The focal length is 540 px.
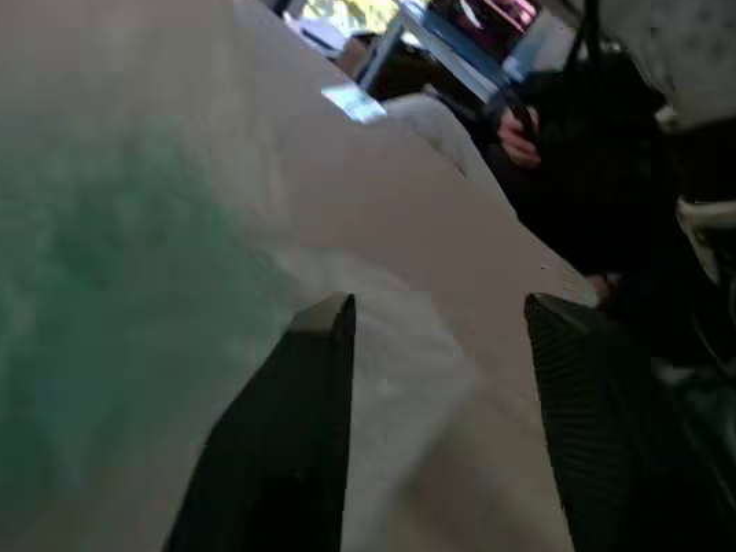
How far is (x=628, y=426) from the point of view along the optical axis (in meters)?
0.062

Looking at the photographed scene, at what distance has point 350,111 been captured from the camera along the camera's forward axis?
2.151 ft

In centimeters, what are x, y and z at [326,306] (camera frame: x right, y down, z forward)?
(-0.7, 0.5, 8.9)

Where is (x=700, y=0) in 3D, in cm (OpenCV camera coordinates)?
(14.0, -11.6, 22.1)

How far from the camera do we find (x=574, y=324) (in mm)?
80

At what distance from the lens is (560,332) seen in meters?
0.083

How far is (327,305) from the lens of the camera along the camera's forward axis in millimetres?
90

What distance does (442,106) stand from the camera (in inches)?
32.29

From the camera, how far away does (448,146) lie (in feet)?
2.631

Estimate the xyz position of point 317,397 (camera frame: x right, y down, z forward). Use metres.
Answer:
(-0.006, 0.015, 0.066)

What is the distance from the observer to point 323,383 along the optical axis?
68 millimetres

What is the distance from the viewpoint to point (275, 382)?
0.070 metres
